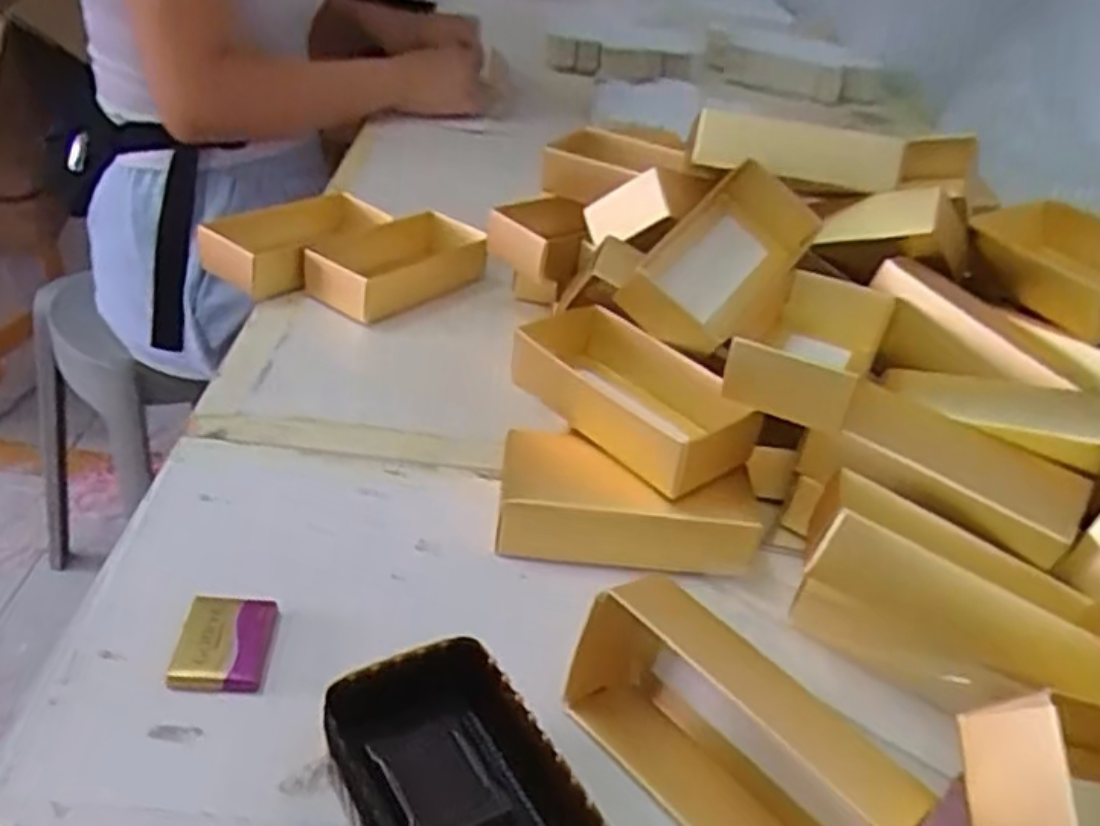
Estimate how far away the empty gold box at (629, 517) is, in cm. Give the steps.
Edges: (499, 492), (762, 515)
Actual span ≈ 12.2 cm
Span in the image = √((762 - 499)² + (515 - 492)²) = 264 px
Focal length ≈ 900 px
Depth = focal length · actual span / span in the image = 900 · 12.2 / 264 = 41.6 cm
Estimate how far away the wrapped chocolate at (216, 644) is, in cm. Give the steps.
Edges: (166, 685), (276, 603)
Actual span ≈ 5.1 cm
Span in the image = √((276 - 166)² + (685 - 603)²) = 137 px
Depth = focal length · actual span / span in the image = 900 · 5.1 / 137 = 33.5 cm
